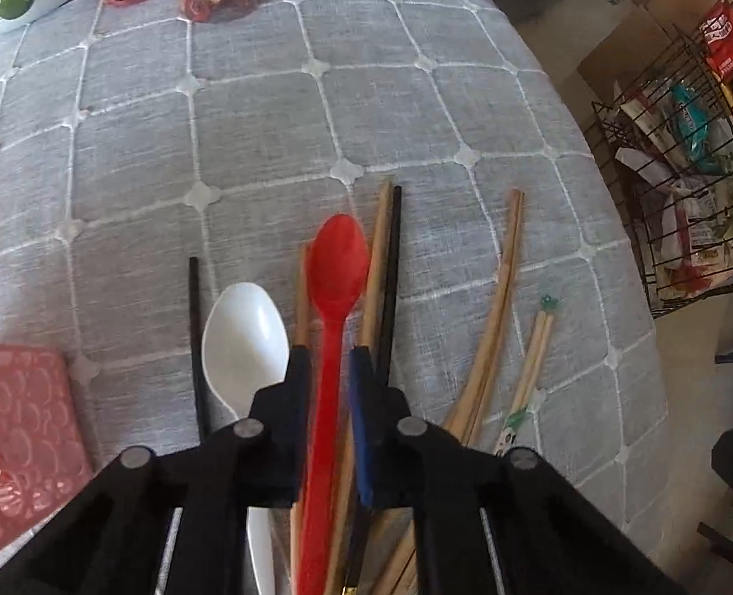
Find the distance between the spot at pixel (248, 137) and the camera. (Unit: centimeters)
16.4 cm.
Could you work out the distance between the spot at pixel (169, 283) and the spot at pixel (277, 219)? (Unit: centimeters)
5.8 cm.
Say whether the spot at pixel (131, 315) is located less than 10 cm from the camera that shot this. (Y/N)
N.
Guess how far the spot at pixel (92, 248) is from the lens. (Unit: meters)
0.138 m.
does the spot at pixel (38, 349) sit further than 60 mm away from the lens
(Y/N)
Y.
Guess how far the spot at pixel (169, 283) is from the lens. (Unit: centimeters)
14.7 cm.
